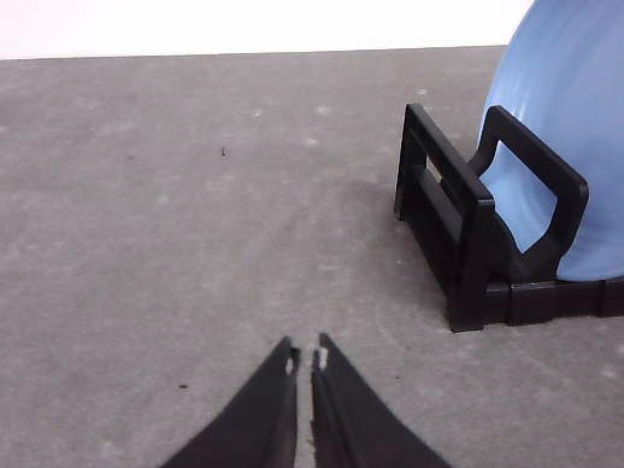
In this photo, of the point at (x=592, y=141) and the point at (x=574, y=370), the one closer to the camera is the point at (x=574, y=370).
Along the optical axis, the point at (x=174, y=240) is offset behind the point at (x=110, y=415) by 0.111 m.
Between the point at (x=594, y=116) and the point at (x=474, y=466), the one closer to the camera is the point at (x=474, y=466).
